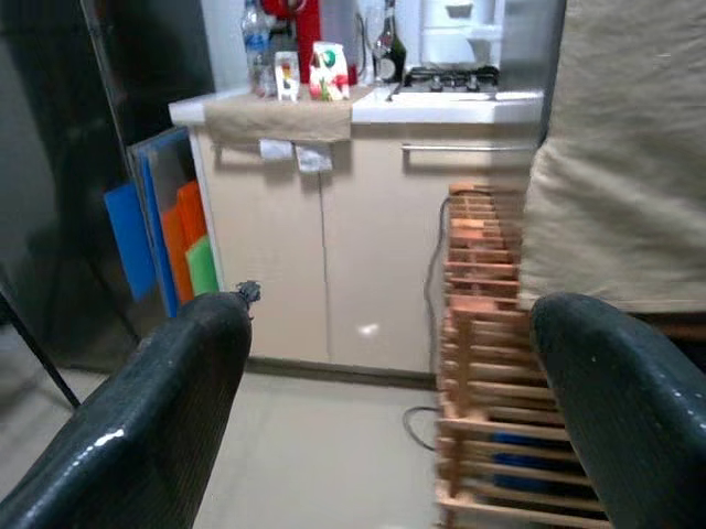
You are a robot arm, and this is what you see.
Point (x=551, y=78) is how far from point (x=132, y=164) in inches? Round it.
33
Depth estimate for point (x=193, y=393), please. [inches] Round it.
3
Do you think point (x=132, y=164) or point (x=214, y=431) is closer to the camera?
point (x=214, y=431)
